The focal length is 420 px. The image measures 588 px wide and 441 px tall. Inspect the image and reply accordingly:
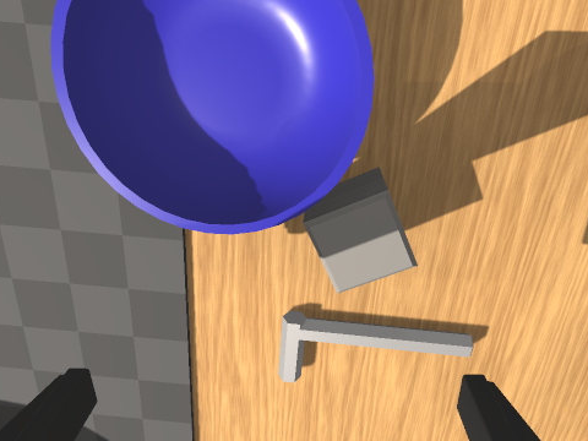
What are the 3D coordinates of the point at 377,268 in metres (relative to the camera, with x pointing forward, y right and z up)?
(0.124, 0.025, -0.014)

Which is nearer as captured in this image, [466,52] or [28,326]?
[466,52]

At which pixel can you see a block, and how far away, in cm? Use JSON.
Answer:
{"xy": [359, 232], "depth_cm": 12.0}

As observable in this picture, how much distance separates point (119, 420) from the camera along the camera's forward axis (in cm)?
19.0

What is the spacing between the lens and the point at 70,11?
4.07 inches

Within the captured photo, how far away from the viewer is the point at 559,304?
0.153m

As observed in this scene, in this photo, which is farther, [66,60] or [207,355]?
[207,355]

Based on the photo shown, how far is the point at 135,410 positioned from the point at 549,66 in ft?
0.667

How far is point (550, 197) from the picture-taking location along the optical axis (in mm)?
138

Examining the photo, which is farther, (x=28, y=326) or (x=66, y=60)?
(x=28, y=326)

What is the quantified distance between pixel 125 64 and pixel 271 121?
0.044m

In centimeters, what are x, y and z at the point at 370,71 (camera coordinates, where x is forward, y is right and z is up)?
(10.2, 1.9, 3.6)

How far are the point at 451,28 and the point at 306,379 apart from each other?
0.139 meters

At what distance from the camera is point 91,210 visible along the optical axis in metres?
0.150

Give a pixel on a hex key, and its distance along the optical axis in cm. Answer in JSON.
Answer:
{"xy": [361, 336], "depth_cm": 15.6}

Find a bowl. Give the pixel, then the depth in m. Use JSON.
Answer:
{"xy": [216, 103], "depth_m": 0.128}

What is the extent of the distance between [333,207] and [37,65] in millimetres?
100

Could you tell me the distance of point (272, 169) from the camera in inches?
5.14

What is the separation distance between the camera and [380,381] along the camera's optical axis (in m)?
0.174

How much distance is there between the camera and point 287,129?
12.9 cm
